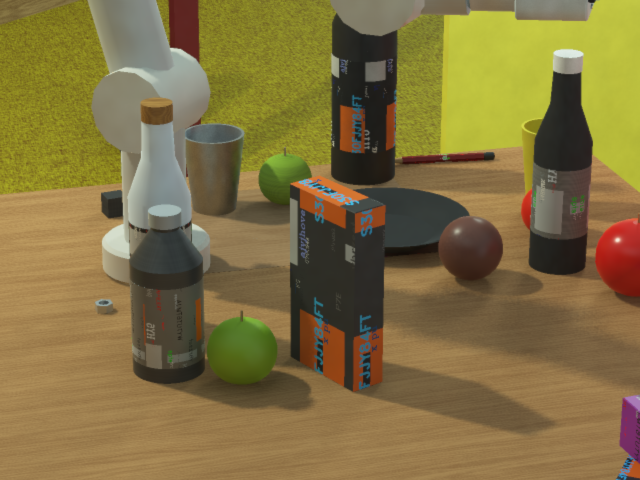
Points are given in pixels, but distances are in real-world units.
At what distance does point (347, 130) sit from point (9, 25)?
163.26 inches

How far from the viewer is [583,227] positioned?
1.981 m

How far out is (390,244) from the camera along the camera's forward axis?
2.055 metres

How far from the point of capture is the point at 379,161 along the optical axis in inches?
87.75

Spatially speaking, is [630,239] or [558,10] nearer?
[558,10]

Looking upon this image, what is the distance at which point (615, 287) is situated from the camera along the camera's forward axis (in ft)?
6.299

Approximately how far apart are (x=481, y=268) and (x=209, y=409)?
37.8 centimetres

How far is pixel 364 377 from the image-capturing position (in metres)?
1.738

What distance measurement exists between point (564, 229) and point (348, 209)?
1.220 ft

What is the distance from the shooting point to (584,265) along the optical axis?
6.577 ft

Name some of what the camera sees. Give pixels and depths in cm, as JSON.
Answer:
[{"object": "pencil", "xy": [445, 158], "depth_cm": 230.5}, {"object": "box", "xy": [337, 282], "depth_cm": 171.5}]

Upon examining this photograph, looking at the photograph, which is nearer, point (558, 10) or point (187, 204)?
point (558, 10)

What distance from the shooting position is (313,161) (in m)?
4.988

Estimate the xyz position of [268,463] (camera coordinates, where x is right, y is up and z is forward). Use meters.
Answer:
(-0.044, -0.189, 1.612)

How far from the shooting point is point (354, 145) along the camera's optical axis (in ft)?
7.277

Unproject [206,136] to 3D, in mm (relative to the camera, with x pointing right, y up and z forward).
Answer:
(-129, 117, 2164)

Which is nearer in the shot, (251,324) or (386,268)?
(251,324)

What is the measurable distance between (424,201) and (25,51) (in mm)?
3947
